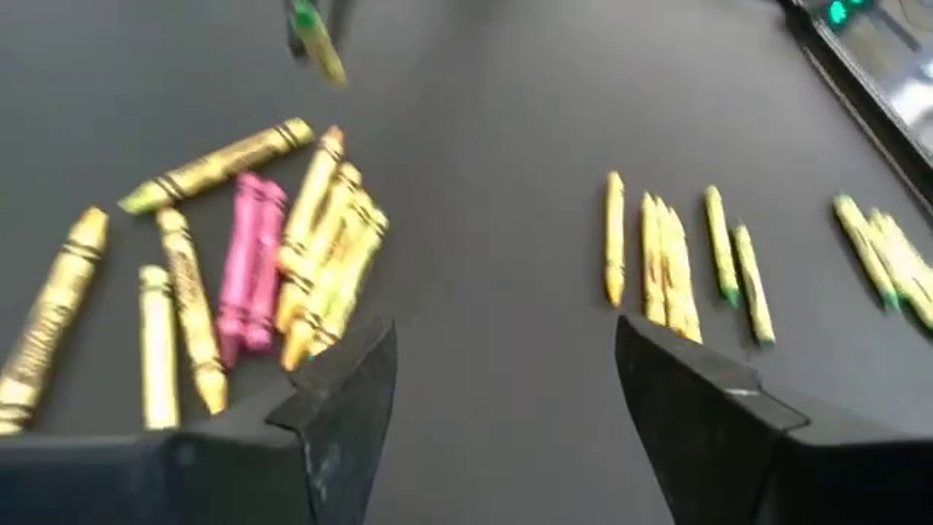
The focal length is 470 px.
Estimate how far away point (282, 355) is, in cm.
18.9
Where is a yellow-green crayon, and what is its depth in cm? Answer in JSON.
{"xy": [715, 199], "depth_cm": 32.0}
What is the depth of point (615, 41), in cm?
41.3
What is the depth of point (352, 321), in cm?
20.5
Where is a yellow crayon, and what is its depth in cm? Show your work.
Pixel: (201, 174)
Opposite edges: (124, 207), (309, 127)
Span in the image = √((309 - 124)² + (207 - 127)²) = 202 px
Actual span ≈ 9.2 cm
Depth = focal length × actual span / span in the image = 470 × 9.2 / 202 = 21.4 cm
